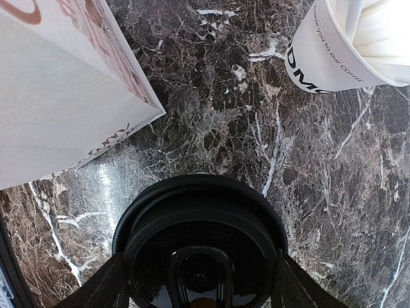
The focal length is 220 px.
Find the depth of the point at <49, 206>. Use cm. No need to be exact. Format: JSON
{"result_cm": 21}
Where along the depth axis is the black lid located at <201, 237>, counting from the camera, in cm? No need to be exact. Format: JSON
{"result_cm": 8}
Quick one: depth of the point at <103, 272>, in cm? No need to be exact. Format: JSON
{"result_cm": 7}
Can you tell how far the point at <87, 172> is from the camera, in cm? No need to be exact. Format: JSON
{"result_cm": 21}
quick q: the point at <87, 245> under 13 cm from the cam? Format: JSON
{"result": false}
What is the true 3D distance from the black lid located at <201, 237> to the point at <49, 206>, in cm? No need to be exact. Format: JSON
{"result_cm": 22}
